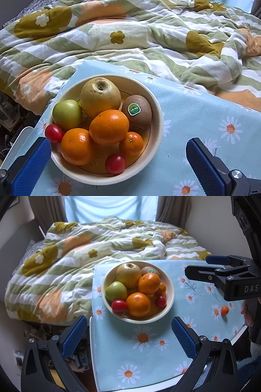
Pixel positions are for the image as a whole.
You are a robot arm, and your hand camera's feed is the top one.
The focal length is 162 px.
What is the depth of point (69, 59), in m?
0.688
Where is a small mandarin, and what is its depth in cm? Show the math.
Position in the image: (132, 143)
Edge pixels: (124, 155), (140, 135)
Span in pixels = sqrt((140 - 124)^2 + (155 - 135)^2) = 26 px
Physical span: about 3.8 cm
Distance = focal length * physical span / span in pixels = 162 * 3.8 / 26 = 23.7 cm
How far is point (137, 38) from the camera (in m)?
0.658
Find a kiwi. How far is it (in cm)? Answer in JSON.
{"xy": [137, 112], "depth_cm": 24.8}
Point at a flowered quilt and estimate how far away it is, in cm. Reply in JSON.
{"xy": [143, 33], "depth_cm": 65.2}
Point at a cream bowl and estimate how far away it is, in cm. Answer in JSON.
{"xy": [157, 124], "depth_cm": 24.3}
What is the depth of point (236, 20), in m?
0.684
